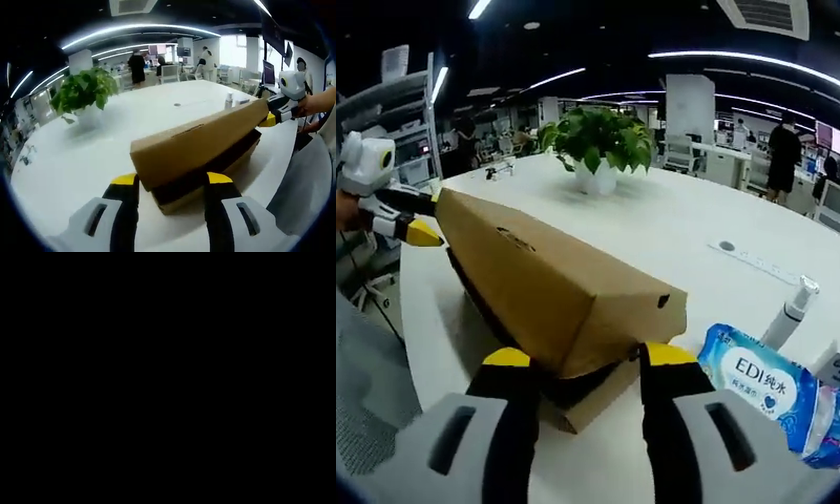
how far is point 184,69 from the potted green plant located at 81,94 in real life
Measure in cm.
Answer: ~396 cm.
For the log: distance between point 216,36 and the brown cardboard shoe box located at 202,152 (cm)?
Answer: ~652 cm.
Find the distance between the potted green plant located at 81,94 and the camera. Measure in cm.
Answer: ~33 cm.
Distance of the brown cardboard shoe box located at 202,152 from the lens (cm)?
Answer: ~11 cm.
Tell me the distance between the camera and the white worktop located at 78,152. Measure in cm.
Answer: ~31 cm.
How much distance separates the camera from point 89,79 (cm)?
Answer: ~33 cm.
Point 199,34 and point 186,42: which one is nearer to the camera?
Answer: Point 199,34.
